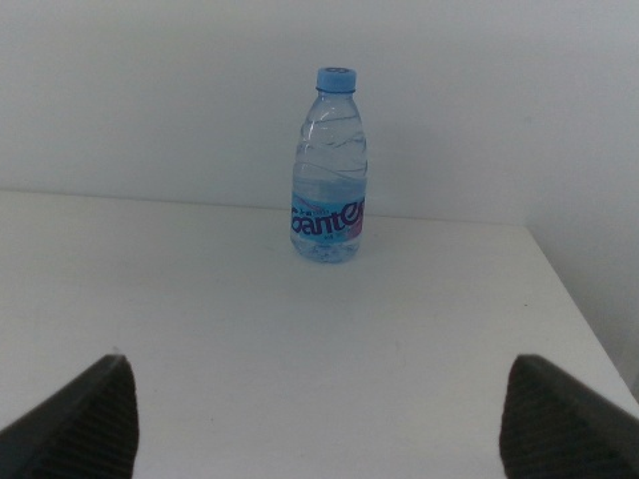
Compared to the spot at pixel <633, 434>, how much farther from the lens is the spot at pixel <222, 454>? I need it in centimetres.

24.9cm

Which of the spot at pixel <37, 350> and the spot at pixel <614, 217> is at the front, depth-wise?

The spot at pixel <37, 350>

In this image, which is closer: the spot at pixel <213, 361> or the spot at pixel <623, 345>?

The spot at pixel <213, 361>

